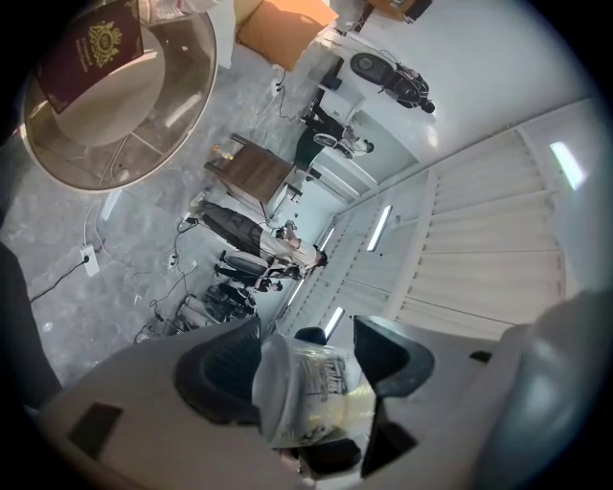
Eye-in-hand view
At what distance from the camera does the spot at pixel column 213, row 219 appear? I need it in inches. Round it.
55 in
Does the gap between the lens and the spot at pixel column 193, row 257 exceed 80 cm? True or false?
True
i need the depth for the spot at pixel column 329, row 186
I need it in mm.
5257 mm
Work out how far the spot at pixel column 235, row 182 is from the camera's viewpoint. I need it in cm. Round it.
119 cm
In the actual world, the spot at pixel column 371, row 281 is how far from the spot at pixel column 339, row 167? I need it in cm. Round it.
365 cm
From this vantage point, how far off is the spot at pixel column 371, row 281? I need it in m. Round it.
2.73 m
